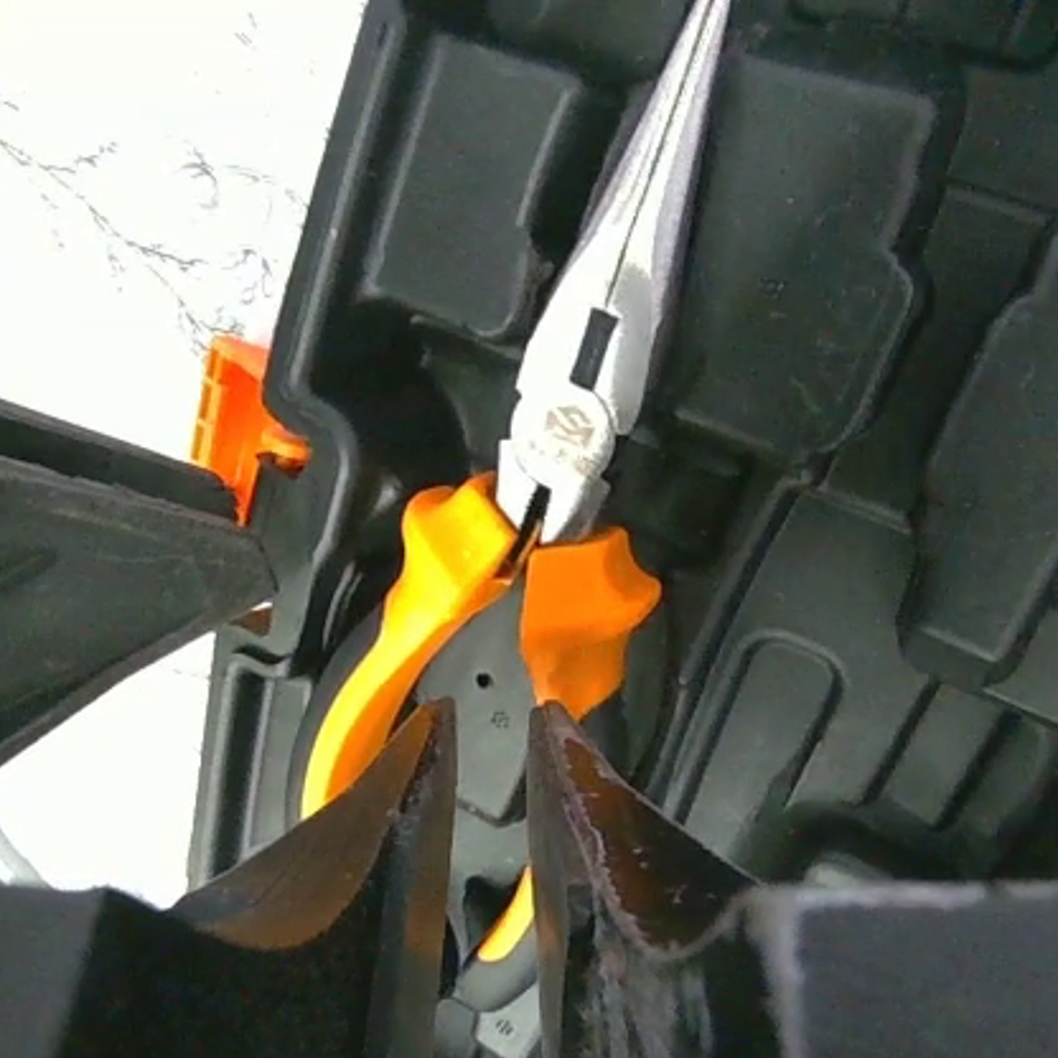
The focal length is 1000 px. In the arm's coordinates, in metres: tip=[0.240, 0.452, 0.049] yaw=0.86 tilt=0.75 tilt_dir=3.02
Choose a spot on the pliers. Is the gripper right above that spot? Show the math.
Pliers: at (522, 517)
Where the gripper would land: (540, 682)
Gap right in the image ~ 0.001 m
Gap up in the image ~ 0.029 m
Image right, in the arm's axes = (cos(yaw), sin(yaw)) = (cos(0.86), sin(0.86)) = (0.652, 0.758)
Image up, in the arm's axes = (-sin(yaw), cos(yaw)) = (-0.758, 0.652)
Move = gap right * image right + gap up * image up = 0.001 * (0.652, 0.758) + 0.029 * (-0.758, 0.652) = (-0.021, 0.020) m
Target = tip + move = (0.240, 0.452) + (-0.021, 0.020) = (0.219, 0.472) m
Distance to move = sqrt((-0.021)**2 + 0.020**2) = 0.029 m
Lined up (within 0.02 m)? 0.029 >= 0.02, so no
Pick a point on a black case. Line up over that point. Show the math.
Black case: at (957, 474)
Where the gripper would land: (540, 682)
Gap right in the image ~ 0.060 m
Gap up in the image ~ 0.038 m
Image right, in the arm's axes = (cos(yaw), sin(yaw)) = (cos(0.86), sin(0.86)) = (0.652, 0.758)
Image up, in the arm's axes = (-sin(yaw), cos(yaw)) = (-0.758, 0.652)
Move = gap right * image right + gap up * image up = 0.060 * (0.652, 0.758) + 0.038 * (-0.758, 0.652) = (0.010, 0.070) m
Target = tip + move = (0.240, 0.452) + (0.010, 0.070) = (0.250, 0.522) m
Distance to move = sqrt(0.010**2 + 0.070**2) = 0.071 m
Already lined up (within 0.02 m)? 0.071 >= 0.02, so no
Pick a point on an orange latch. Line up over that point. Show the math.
Orange latch: at (235, 436)
Where the gripper would land: (540, 682)
Gap right in the image ~ -0.073 m
Gap up in the image ~ 0.035 m
Image right, in the arm's axes = (cos(yaw), sin(yaw)) = (cos(0.86), sin(0.86)) = (0.652, 0.758)
Image up, in the arm's axes = (-sin(yaw), cos(yaw)) = (-0.758, 0.652)
Move = gap right * image right + gap up * image up = -0.073 * (0.652, 0.758) + 0.035 * (-0.758, 0.652) = (-0.074, -0.033) m
Target = tip + move = (0.240, 0.452) + (-0.074, -0.033) = (0.166, 0.419) m
Distance to move = sqrt((-0.074)**2 + (-0.033)**2) = 0.081 m
Already lined up (within 0.02 m)? 0.081 >= 0.02, so no
